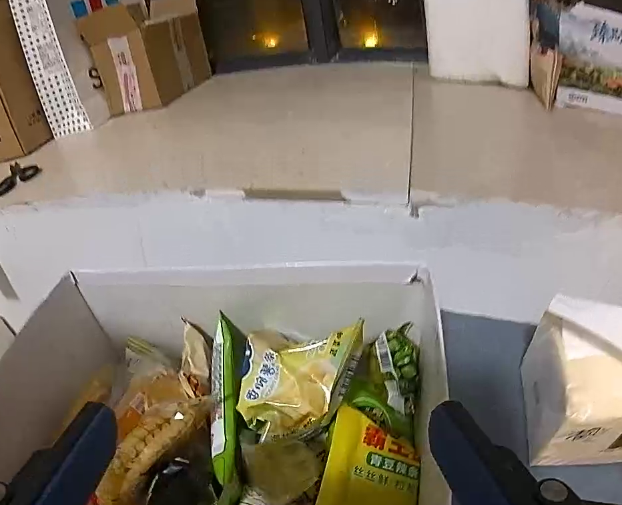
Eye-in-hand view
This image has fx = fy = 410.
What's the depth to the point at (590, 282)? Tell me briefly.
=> The depth is 0.300 m.
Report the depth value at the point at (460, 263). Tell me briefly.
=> 0.332 m.
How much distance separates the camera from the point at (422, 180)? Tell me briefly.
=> Maybe 0.327 m.
